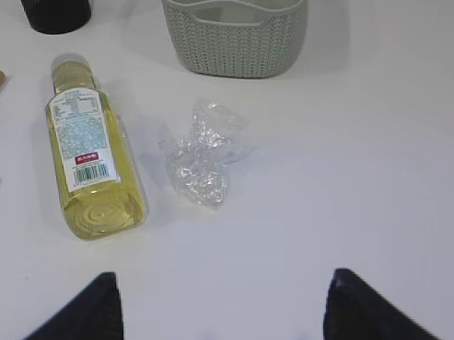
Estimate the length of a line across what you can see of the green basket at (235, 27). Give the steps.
True span ≈ 14.5 cm
Opposite edges: (168, 32), (305, 32)
Span in the image = 305 − 168 = 137 px
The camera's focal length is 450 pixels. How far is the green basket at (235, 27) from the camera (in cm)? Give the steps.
Depth = focal length × true span ÷ span in the image = 450 × 14.5 ÷ 137 = 47.6 cm
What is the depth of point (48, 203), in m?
0.410
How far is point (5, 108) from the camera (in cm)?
48.6
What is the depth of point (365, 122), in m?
0.465
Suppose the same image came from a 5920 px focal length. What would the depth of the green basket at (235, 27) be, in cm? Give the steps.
Depth = focal length × true span ÷ span in the image = 5920 × 14.5 ÷ 137 = 626.6 cm
